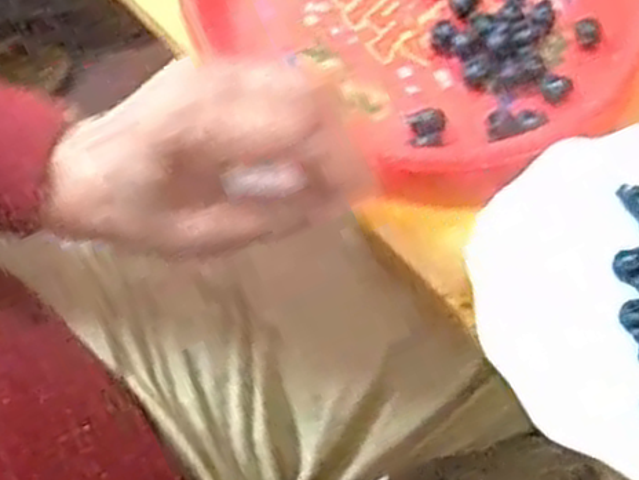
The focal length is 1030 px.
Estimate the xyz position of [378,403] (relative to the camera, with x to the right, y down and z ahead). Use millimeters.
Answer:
(32, 85, 535)

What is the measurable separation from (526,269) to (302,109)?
140 mm

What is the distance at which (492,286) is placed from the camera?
1.555 ft

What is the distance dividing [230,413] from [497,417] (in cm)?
14.7

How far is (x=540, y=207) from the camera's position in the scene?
49.4 centimetres

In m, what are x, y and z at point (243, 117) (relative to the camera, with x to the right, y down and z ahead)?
(-0.028, -0.047, 0.403)

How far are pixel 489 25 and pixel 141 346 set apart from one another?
0.250 meters

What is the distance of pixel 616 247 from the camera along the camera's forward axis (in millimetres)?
489

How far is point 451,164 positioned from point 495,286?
0.064 metres

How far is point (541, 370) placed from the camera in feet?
1.493

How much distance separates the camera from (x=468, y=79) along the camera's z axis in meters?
0.548

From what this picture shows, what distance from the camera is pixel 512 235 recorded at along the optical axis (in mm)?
486

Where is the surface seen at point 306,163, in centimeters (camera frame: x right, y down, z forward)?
(-0.4, -3.0, 41.3)

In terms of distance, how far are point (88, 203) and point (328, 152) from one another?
101mm

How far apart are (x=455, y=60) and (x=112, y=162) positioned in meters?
0.216

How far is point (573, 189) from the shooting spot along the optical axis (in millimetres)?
498

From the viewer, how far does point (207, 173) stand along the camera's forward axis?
41.1cm

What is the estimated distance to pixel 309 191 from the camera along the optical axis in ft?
1.386
